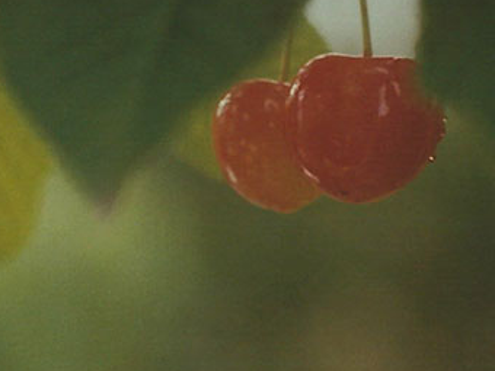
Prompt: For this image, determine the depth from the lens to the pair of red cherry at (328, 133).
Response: About 27.3 centimeters

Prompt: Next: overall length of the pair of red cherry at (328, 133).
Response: About 3.3 centimeters

